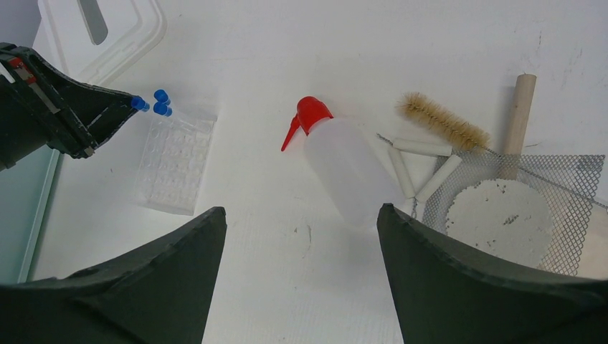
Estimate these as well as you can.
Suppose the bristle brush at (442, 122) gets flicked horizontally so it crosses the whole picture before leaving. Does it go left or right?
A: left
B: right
A: left
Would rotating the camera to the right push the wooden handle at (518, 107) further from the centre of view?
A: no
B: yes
A: no
